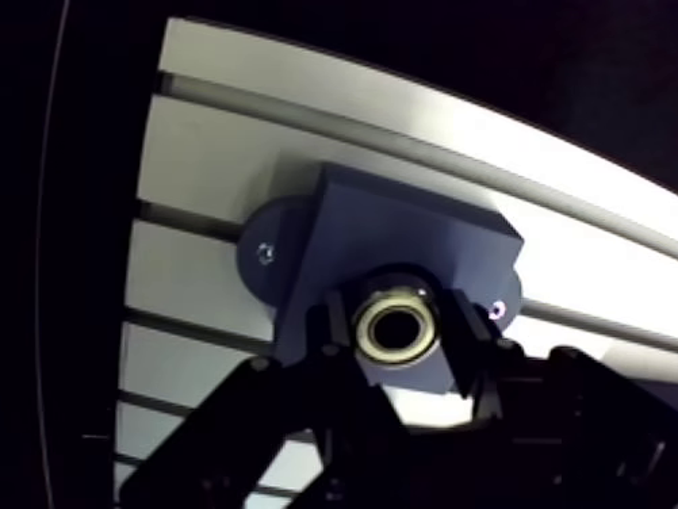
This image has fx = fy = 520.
the point at 390,375 camera depth	0.199 m
the dark-blue housing at pixel 410,237 camera distance	0.175 m
distance camera to the point at 131,325	0.214 m
closer: the point at 440,251 or the point at 149,400	The point at 440,251
depth of the bearing at pixel 399,305	0.172 m
Distance (the point at 131,325, the dark-blue housing at pixel 410,237)	0.126 m
